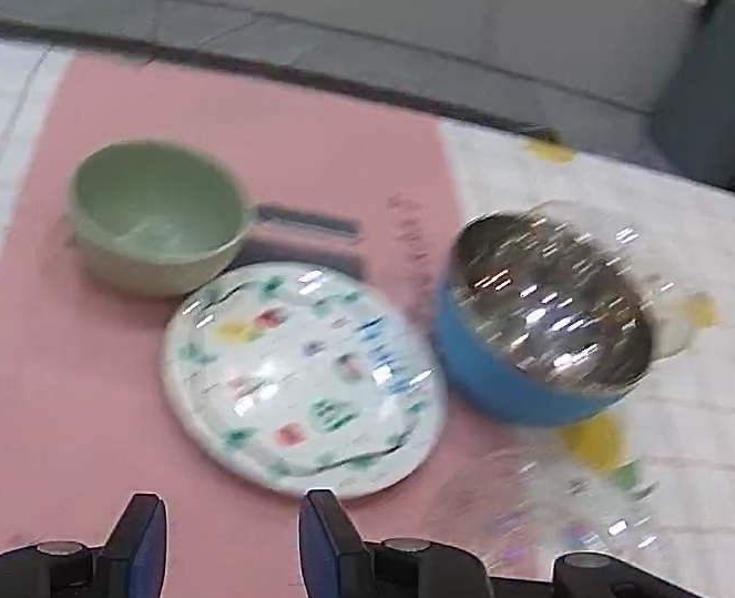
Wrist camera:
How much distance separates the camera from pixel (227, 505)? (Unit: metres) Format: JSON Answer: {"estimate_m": 0.370}
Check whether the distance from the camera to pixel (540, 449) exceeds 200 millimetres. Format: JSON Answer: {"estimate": true}
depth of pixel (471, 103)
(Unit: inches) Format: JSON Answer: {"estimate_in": 61.7}
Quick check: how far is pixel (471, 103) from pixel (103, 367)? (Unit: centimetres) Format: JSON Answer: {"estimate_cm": 128.5}
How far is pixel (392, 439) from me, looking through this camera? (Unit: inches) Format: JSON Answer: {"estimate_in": 16.5}
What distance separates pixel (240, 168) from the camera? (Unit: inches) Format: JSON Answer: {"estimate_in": 21.3}
